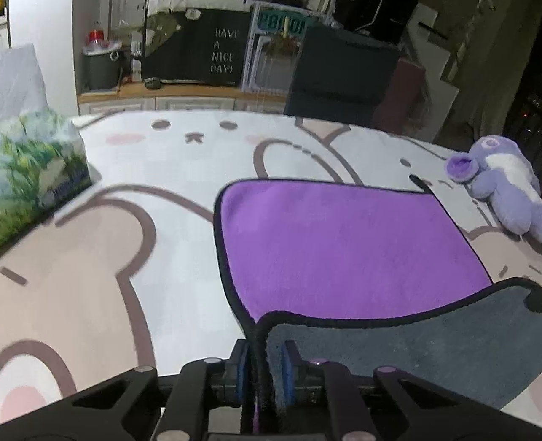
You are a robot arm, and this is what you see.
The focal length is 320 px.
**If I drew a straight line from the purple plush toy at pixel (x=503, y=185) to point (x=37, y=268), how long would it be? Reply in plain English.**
The distance of the purple plush toy at pixel (x=503, y=185) from point (x=37, y=268) is about 57.3 centimetres.

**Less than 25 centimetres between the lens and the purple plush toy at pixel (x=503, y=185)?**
No.

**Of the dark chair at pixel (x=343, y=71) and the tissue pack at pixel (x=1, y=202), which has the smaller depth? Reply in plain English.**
Of the dark chair at pixel (x=343, y=71) and the tissue pack at pixel (x=1, y=202), the one in front from the camera's view is the tissue pack.

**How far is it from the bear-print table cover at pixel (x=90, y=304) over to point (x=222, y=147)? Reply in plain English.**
Point (x=222, y=147) lies at a distance from the bear-print table cover at pixel (x=90, y=304) of about 22.8 centimetres.

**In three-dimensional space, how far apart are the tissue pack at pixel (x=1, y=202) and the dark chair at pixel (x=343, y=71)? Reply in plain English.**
The tissue pack at pixel (x=1, y=202) and the dark chair at pixel (x=343, y=71) sit about 105.2 centimetres from each other.

